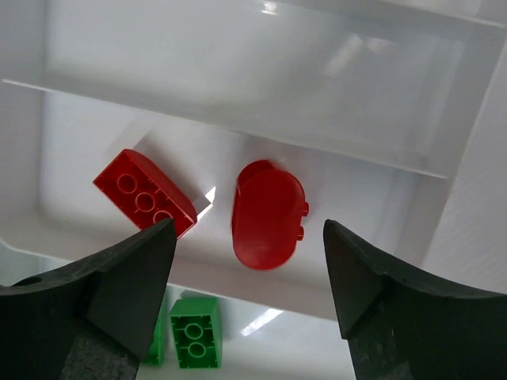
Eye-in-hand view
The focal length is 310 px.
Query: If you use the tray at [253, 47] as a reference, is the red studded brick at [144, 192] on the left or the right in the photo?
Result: left
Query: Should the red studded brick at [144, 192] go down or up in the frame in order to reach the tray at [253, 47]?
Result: up
